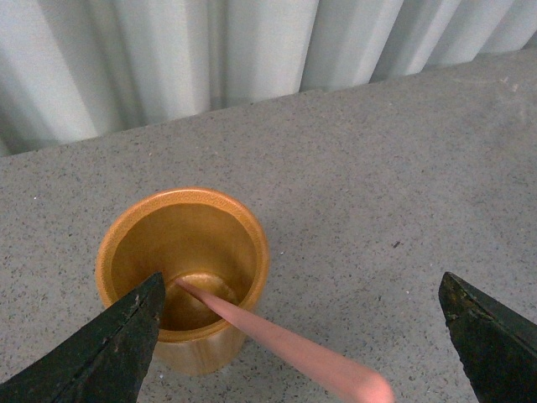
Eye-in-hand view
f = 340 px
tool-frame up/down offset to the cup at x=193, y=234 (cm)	5.3 down
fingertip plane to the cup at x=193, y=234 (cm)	9.9
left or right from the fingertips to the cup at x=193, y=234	left
